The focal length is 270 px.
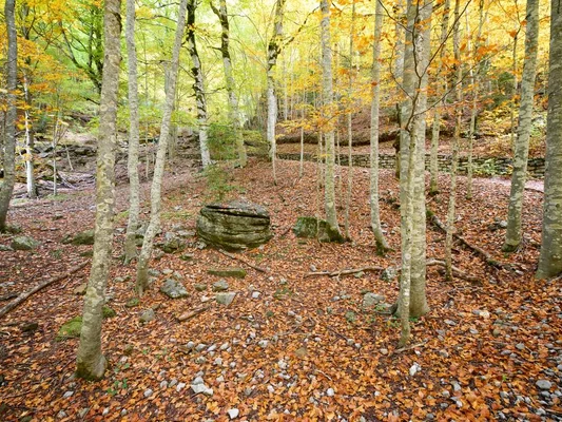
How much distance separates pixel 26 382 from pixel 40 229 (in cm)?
762

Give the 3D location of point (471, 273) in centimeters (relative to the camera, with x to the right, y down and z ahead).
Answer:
(437, 144, 590)

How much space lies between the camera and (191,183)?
15384 mm

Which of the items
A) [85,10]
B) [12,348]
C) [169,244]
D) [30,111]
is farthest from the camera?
[30,111]

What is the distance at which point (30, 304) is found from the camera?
5.59 meters

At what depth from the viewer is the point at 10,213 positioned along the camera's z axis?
1235 centimetres

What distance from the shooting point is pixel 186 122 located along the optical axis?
44.5ft

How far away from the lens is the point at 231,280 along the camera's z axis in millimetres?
6824

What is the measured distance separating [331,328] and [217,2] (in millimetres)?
16809

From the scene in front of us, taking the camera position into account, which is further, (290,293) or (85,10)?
(85,10)

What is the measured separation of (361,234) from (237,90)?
11.4 metres

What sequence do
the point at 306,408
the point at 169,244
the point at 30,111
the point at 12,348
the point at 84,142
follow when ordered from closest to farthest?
the point at 306,408 → the point at 12,348 → the point at 169,244 → the point at 30,111 → the point at 84,142

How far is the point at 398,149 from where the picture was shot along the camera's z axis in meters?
11.8

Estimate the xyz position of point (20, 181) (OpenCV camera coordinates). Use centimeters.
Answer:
(-1777, -198, 1884)

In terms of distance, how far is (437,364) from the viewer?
3746 millimetres

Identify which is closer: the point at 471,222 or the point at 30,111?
the point at 471,222

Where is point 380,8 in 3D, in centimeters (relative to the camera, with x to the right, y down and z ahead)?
(295, -598, 774)

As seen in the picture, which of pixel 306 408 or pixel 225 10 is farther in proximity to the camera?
pixel 225 10

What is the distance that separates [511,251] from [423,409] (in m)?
4.99

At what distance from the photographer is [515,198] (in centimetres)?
605

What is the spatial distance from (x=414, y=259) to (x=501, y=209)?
6.16 metres

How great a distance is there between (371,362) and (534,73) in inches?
285

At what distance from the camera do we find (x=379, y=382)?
3.68 metres
